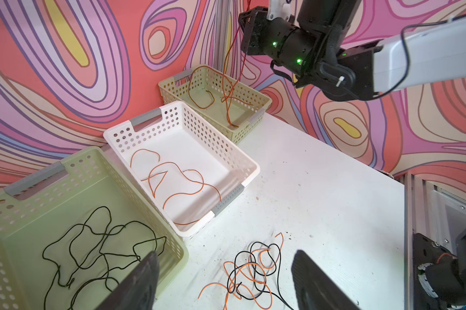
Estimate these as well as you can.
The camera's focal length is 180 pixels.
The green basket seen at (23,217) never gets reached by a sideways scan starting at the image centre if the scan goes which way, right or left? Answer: Right.
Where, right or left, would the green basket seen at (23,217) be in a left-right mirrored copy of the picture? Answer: Right.
